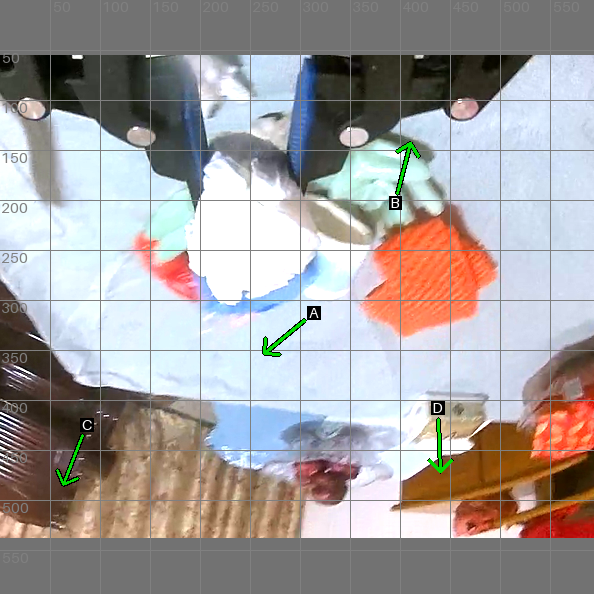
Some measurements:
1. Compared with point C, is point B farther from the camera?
No.
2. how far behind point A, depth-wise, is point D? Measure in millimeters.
751 millimeters.
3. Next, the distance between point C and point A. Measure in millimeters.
1745 millimeters.
